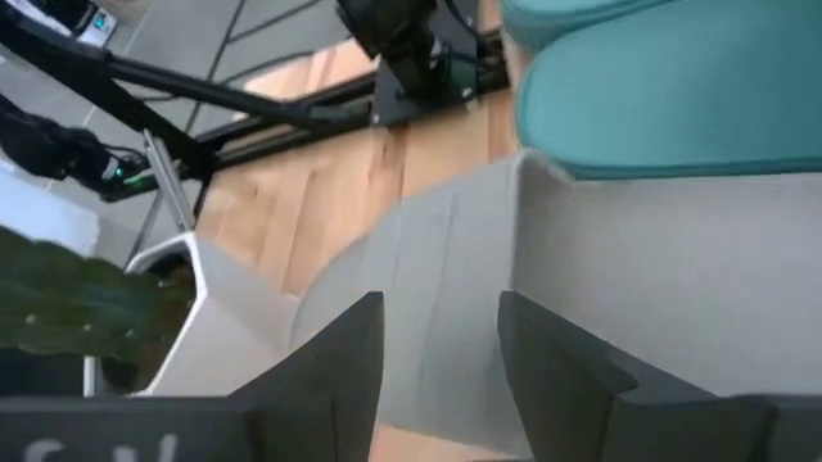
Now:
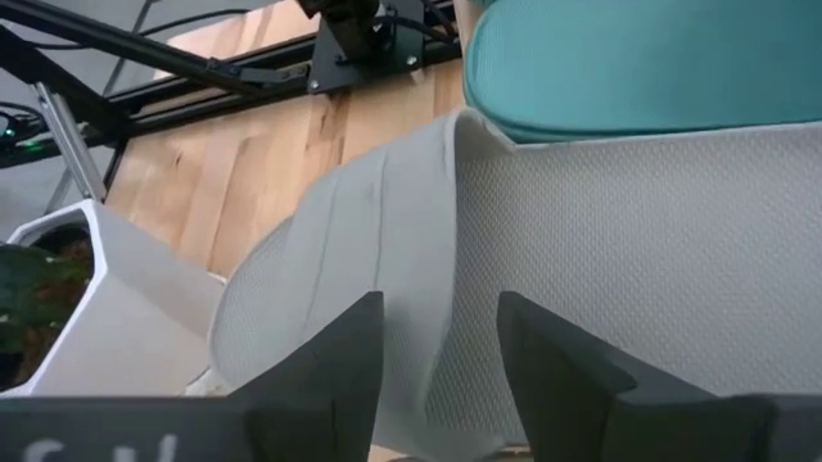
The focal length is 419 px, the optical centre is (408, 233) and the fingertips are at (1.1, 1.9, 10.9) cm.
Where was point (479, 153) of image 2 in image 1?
[541, 189]
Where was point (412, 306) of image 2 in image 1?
[468, 323]
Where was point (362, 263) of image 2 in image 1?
[426, 284]
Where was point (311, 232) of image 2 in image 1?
[382, 258]
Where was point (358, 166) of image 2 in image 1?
[428, 198]
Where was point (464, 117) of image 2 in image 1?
[528, 160]
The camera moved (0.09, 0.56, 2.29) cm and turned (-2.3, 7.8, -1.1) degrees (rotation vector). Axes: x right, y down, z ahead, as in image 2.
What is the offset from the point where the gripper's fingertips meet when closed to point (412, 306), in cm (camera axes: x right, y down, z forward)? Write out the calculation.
Same point in image 1: (468, 323)
Lens distortion: small
Without the rotation = (468, 323) rotated by (2.3, -7.8, 1.1) degrees = (409, 305)
Disparity in x = 409 - 412 = -3 px, too small to triangulate
Estimated depth ~ 11.3 cm
Right of the camera = (x - centre x) * depth / focal length = (412 - 408) * 11.3 / 419 = 0.1 cm
Down from the camera = (y - centre y) * depth / focal length = (306 - 233) * 11.3 / 419 = 2.0 cm
Offset = (right, down, depth) - fingertips = (0.1, 2.0, 11.3) - (1.1, 1.9, 10.9) = (-1.0, 0.1, 0.4) cm
Between the fingers? yes
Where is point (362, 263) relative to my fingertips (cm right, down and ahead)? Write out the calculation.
Same point in image 1: (426, 284)
Lens distortion: small
Without the rotation = (426, 284) rotated by (2.3, -7.8, 1.1) degrees = (368, 267)
Disparity in x = 368 - 362 = 6 px, too small to triangulate
Estimated depth ~ 12.8 cm
Right of the camera = (x - centre x) * depth / focal length = (362 - 408) * 12.8 / 419 = -1.4 cm
Down from the camera = (y - centre y) * depth / focal length = (263 - 233) * 12.8 / 419 = 0.9 cm
Offset = (right, down, depth) - fingertips = (-1.4, 0.9, 12.8) - (1.1, 1.9, 10.9) = (-2.5, -1.0, 1.9) cm
Between the fingers? no
